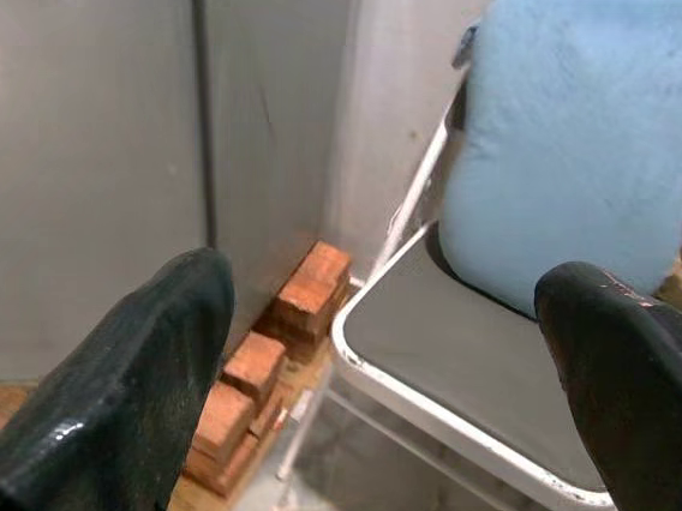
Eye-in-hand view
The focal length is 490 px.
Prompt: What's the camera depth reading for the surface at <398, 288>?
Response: 70.0 centimetres

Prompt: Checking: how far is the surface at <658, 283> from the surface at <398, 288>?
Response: 33.0 centimetres

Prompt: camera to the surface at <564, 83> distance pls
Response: 58.9 centimetres

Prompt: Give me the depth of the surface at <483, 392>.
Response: 57.9 centimetres

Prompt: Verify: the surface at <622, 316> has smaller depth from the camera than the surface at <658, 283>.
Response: yes

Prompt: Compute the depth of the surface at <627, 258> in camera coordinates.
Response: 60.0 centimetres

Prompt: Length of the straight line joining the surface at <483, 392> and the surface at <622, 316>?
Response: 54.3 centimetres

